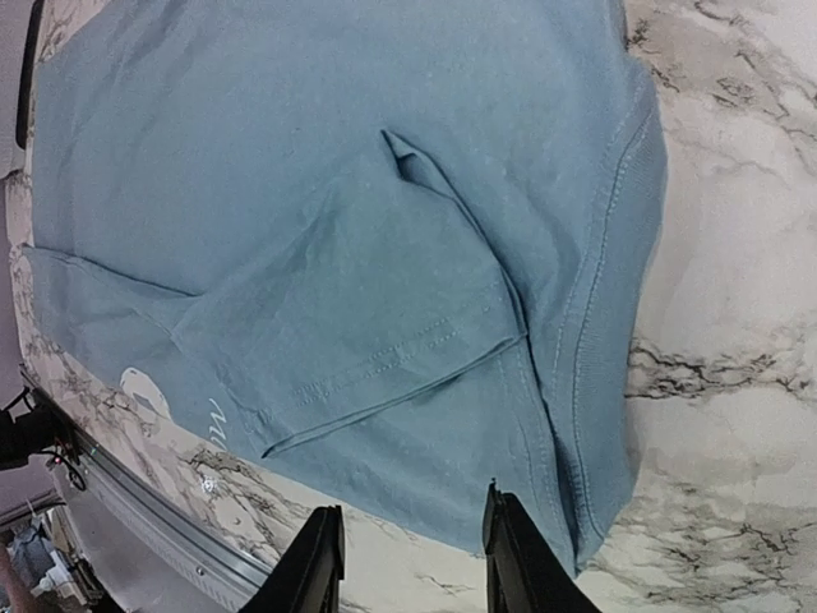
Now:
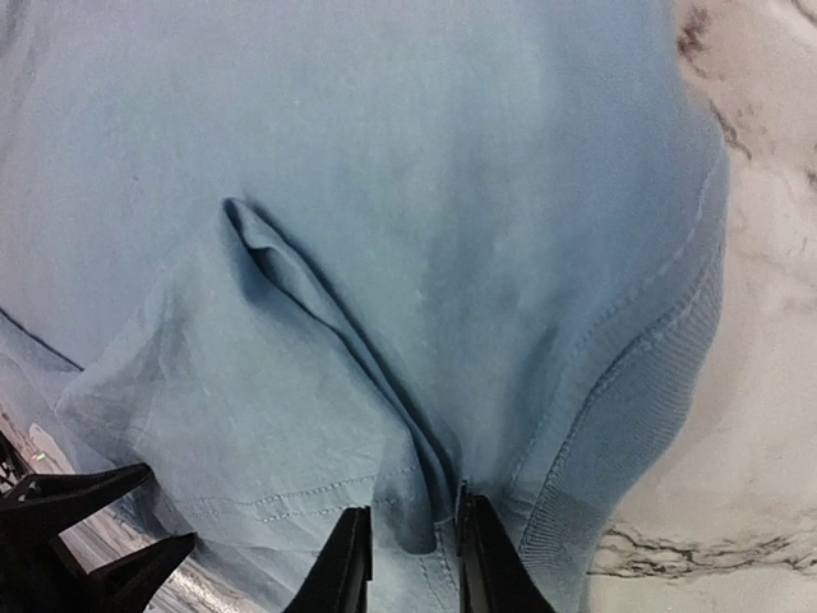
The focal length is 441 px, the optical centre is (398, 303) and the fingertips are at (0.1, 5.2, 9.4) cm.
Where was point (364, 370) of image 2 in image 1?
[469, 222]
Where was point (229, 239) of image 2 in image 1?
[385, 149]
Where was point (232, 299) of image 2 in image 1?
[385, 183]
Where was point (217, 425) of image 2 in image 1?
[346, 299]
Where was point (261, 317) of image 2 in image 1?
[405, 190]
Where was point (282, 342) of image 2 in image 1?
[419, 205]
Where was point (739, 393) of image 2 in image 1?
[702, 230]
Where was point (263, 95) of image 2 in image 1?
[407, 71]
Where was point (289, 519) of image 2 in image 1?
[399, 366]
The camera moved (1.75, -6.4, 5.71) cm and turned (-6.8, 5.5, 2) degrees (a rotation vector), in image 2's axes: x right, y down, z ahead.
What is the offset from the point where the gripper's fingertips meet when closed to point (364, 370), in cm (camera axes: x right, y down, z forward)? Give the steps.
In image 1: (469, 222)
Lens distortion: small
With the camera's turn undone = (469, 222) rotated by (6.8, -5.5, -2) degrees = (424, 166)
Disparity in y = 166 - 370 = -204 px
Pixels from centre = 166 - 303 = -137 px
Depth = (focal length * move down - pixels from centre * move ahead) / disparity = (441 * (-6.4) - (-137) * 5.71) / (-204) = (-2822.4 - (-782.27)) / (-204) = -2040.13 / (-204) = 10.0 cm
Right of the camera = (x - centre x) * depth / focal length = (364 - 398) * 10.0 / 441 = -0.8 cm
Down from the camera = (y - centre y) * depth / focal length = (370 - 303) * 10.0 / 441 = 1.5 cm
Offset = (right, down, depth) - fingertips = (-0.8, 1.5, 10.0) - (0.1, 5.2, 9.4) = (-0.9, -3.7, 0.6) cm
Would the fingertips close on that exact spot? no
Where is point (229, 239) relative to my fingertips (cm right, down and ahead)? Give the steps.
In image 1: (385, 149)
Lens distortion: small
With the camera's turn undone = (385, 149) rotated by (6.8, -5.5, -2) degrees = (334, 87)
Disparity in y = 87 - 239 = -152 px
Pixels from centre = 87 - 303 = -216 px
Depth = (focal length * move down - pixels from centre * move ahead) / disparity = (441 * (-6.4) - (-216) * 5.71) / (-152) = (-2822.4 - (-1233.36)) / (-152) = -1589.04 / (-152) = 10.5 cm
Right of the camera ≈ -4.3 cm
Down from the camera ≈ -1.6 cm
Offset = (right, down, depth) - fingertips = (-4.3, -1.6, 10.5) - (0.1, 5.2, 9.4) = (-4.4, -6.8, 1.1) cm
Would the fingertips close on that exact spot? no
